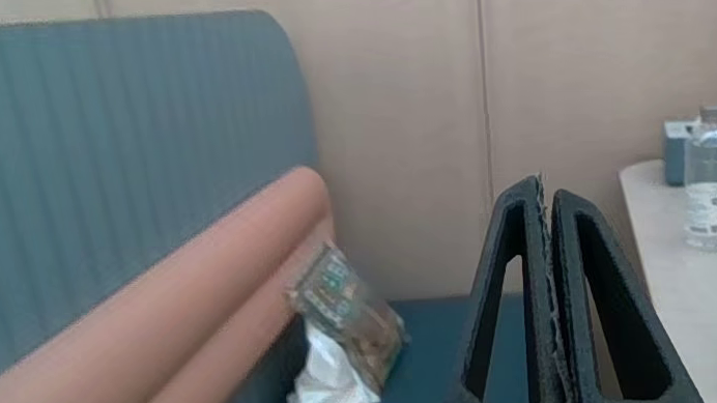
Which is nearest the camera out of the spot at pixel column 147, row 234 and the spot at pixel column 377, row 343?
the spot at pixel column 147, row 234
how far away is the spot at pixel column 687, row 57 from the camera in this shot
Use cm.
131.6 cm
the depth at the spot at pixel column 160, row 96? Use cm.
93.0 cm
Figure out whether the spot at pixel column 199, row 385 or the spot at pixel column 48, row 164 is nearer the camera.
the spot at pixel column 48, row 164
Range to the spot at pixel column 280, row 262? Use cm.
113.5 cm
